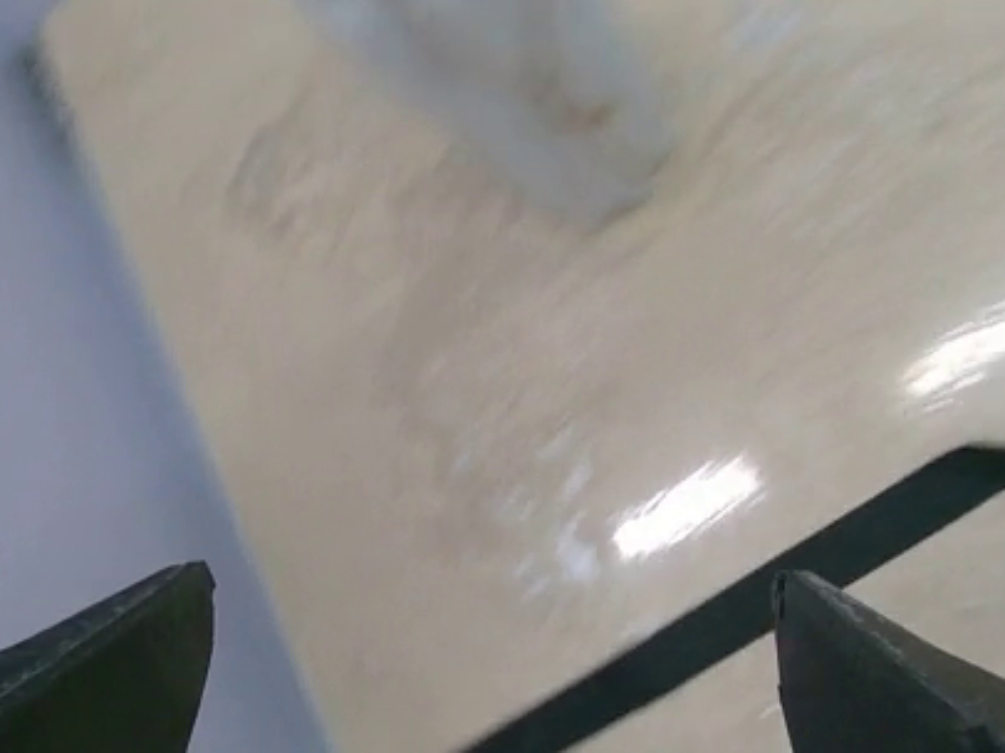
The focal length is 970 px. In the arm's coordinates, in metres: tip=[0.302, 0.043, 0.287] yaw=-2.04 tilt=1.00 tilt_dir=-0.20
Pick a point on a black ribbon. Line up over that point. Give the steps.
Black ribbon: at (959, 481)
Spot straight below the gripper: (768, 553)
Gap right in the picture ≈ 0.076 m
Gap up in the picture ≈ 0.029 m
Picture right, in the arm's axes = (cos(yaw), sin(yaw)) = (cos(-2.04), sin(-2.04)) = (-0.452, -0.892)
Picture up, in the arm's axes = (-sin(yaw), cos(yaw)) = (0.892, -0.452)
Move = gap right · picture right + gap up · picture up = 0.076 · (-0.452, -0.892) + 0.029 · (0.892, -0.452) = (-0.008, -0.081) m
Goal = tip + move = (0.302, 0.043) + (-0.008, -0.081) = (0.294, -0.038) m
Length of the move = √((-0.008)² + (-0.081)²) = 0.081 m
Lined up before moving (within 0.02 m)? 0.081 ≥ 0.02, so no
